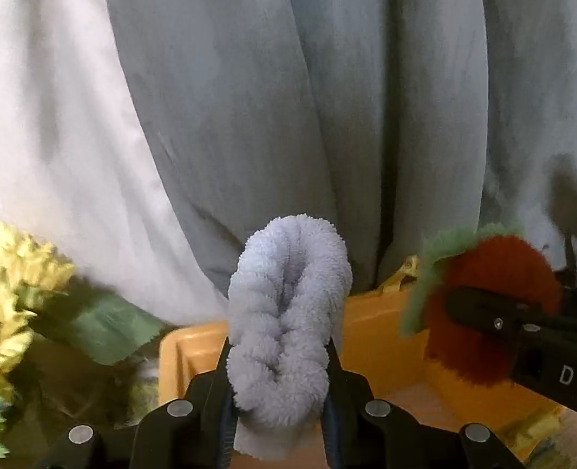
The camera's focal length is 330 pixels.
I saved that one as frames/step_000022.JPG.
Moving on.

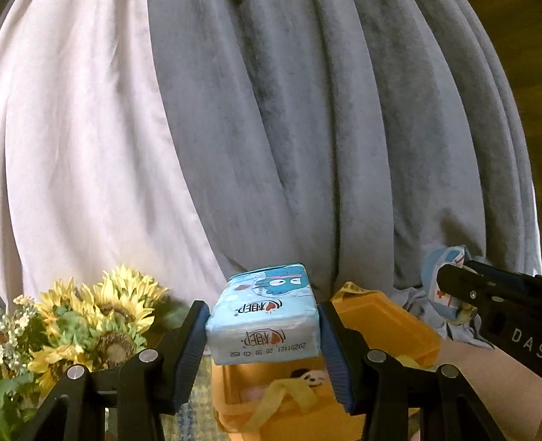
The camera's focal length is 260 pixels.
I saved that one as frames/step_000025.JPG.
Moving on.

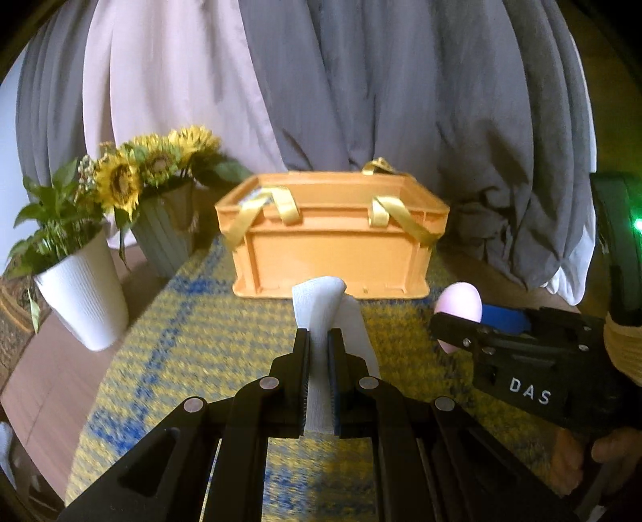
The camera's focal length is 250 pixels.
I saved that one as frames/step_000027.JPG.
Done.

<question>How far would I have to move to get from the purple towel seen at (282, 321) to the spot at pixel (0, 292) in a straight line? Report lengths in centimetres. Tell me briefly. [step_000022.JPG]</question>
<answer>Around 17.7 cm.</answer>
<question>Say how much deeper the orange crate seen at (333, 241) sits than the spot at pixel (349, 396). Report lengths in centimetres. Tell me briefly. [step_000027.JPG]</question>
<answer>About 22.8 cm.</answer>
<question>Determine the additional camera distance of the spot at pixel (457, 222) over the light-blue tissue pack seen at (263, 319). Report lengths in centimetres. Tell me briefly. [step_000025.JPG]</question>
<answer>Depth difference is 28.3 cm.</answer>
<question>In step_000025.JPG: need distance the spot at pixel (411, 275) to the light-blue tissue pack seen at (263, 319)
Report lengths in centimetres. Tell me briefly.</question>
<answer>Around 51.4 cm.</answer>
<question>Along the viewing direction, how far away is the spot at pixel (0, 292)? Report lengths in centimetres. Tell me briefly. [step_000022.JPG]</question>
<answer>Roughly 14.3 cm.</answer>
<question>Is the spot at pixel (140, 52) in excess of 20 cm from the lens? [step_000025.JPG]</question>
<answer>Yes.</answer>
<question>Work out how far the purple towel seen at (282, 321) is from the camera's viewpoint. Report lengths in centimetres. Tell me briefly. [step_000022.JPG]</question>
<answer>Close to 10.0 cm.</answer>
